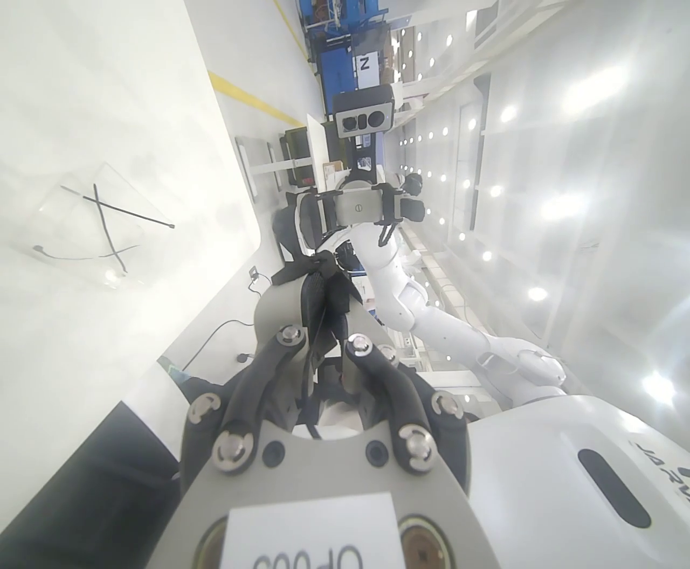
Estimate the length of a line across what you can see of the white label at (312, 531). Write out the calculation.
Actual size: about 3.4 cm
Edge pixels: (226, 531), (398, 531)
Apparent size = 398 - 226 = 172 px
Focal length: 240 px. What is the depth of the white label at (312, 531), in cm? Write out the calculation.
Depth = focal length * actual size / apparent size = 240 * 3.4 / 172 = 4.7 cm
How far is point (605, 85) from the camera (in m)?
2.94
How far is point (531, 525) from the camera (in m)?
0.26
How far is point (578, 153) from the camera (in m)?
3.30
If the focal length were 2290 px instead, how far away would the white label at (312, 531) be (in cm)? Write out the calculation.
Depth = focal length * actual size / apparent size = 2290 * 3.4 / 172 = 45.3 cm
